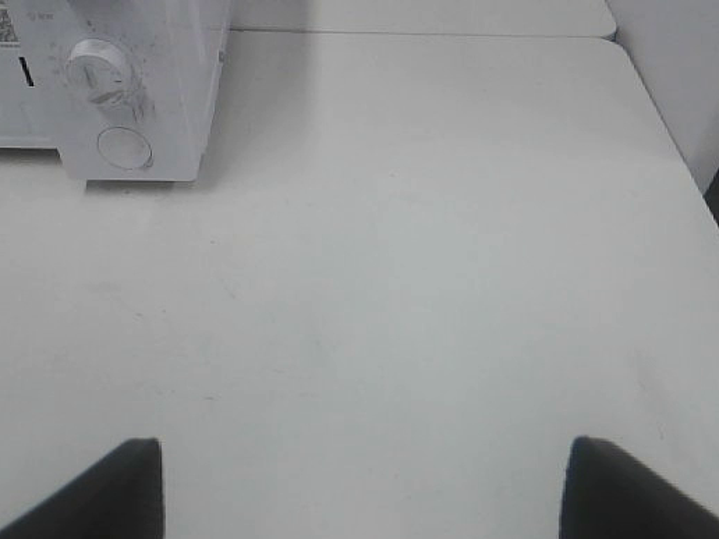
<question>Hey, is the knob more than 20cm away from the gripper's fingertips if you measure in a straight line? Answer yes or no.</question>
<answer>yes</answer>
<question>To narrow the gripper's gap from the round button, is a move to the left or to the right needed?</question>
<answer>left</answer>
